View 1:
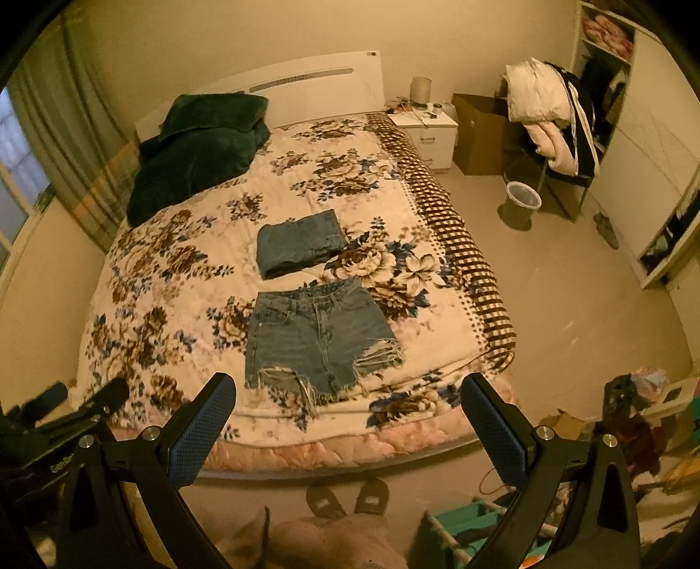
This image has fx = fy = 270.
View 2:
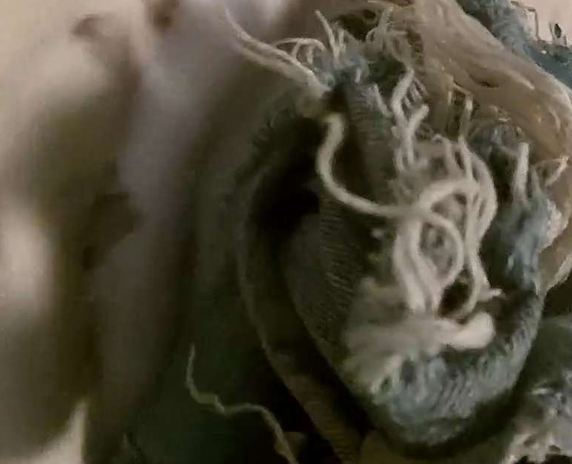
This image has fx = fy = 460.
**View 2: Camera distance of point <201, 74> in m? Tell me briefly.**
0.15 m or so.

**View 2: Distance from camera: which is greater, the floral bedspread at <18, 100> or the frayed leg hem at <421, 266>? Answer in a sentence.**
I think the floral bedspread.

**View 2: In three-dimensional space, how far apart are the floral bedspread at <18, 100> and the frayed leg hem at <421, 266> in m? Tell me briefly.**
~0.12 m

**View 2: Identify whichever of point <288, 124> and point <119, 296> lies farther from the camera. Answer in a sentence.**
That's point <119, 296>.

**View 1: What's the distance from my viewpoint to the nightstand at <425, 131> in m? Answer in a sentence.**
It's 1.52 m away.

